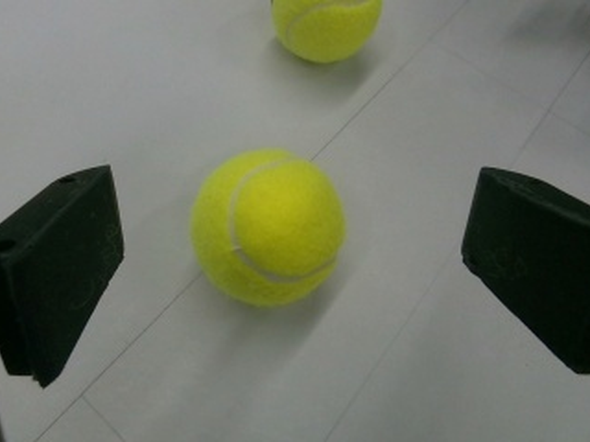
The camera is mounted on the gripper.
Depth check: is the spot at (x=6, y=94) in front of the spot at (x=161, y=378) from the camera's point of view? True or false?
False

Depth check: is the spot at (x=330, y=223) in front of the spot at (x=188, y=336) from the camera's point of view? True or false?
True

Depth check: is the spot at (x=128, y=406) in front of the spot at (x=177, y=266) from the camera's point of view? True or false?
True

How far into the scene is the spot at (x=161, y=317), counting from the camera? Report lengths in cm.
18.3

Roughly how far is the spot at (x=6, y=94) from the spot at (x=188, y=336) in the actual scene? Report lengths in cm.
18.2

